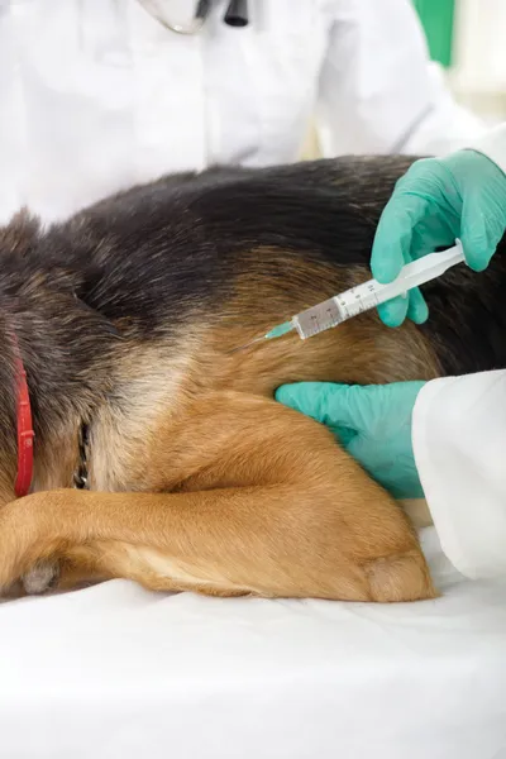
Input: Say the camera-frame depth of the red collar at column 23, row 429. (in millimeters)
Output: 632mm
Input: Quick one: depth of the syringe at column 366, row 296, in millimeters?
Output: 649mm
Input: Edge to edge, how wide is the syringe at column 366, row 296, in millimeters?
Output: 14mm
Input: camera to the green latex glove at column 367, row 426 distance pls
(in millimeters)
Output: 656mm
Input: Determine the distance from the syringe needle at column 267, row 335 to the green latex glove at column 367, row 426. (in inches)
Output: 3.3in
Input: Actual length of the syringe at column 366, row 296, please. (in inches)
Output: 5.7in
